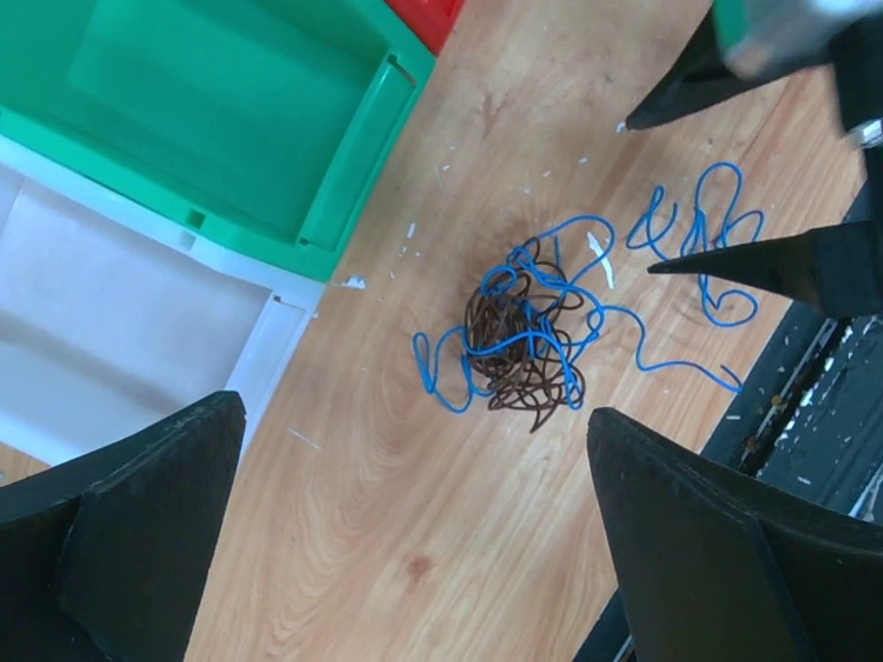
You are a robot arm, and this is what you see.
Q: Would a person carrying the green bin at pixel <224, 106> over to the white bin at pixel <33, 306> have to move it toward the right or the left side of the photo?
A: left
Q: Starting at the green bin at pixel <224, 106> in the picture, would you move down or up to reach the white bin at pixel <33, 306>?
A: down
